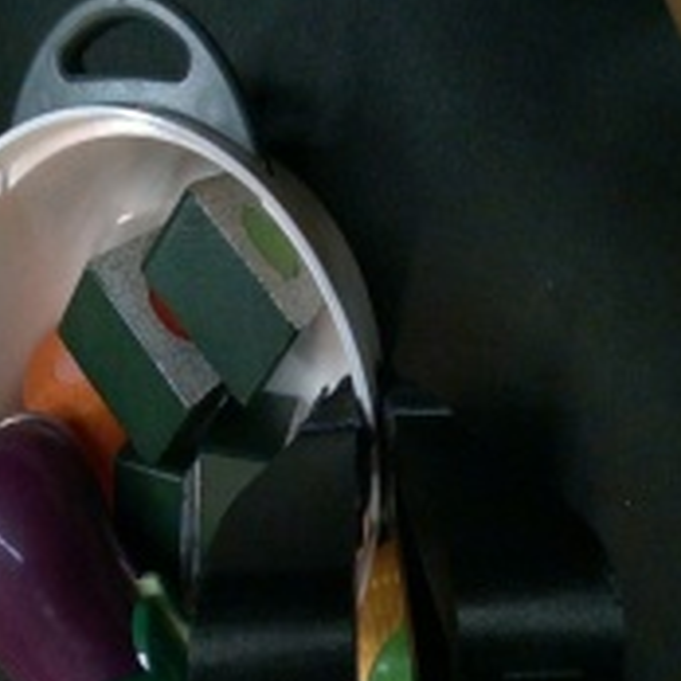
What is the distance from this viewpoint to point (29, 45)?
18.9 centimetres

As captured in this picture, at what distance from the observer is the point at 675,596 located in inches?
6.78

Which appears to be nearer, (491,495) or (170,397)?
(491,495)

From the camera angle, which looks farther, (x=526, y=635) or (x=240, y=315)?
(x=240, y=315)

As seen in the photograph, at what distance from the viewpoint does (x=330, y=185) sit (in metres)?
0.175

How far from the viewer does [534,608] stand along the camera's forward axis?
0.073 meters

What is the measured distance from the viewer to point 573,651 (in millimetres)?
73

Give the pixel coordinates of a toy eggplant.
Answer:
(33,553)

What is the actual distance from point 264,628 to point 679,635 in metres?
0.151

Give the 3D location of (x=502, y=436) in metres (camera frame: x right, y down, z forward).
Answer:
(0.046, 0.020, 0.176)

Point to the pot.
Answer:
(33,260)

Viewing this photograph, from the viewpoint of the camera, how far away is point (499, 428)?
0.576 ft

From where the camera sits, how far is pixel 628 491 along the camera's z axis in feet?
0.559

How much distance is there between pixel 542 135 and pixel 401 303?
0.166 feet

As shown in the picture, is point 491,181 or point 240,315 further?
point 491,181

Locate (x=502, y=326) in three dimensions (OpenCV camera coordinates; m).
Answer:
(0.045, -0.003, 0.170)

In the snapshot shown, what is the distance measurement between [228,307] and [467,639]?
8.3 centimetres

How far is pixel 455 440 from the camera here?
103 mm

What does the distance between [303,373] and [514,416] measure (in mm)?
61
